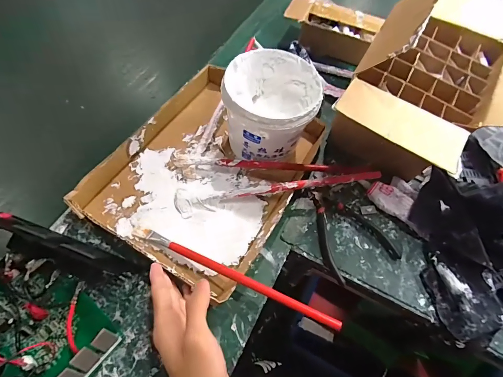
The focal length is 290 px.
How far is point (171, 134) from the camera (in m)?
0.39
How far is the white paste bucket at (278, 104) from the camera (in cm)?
40.4
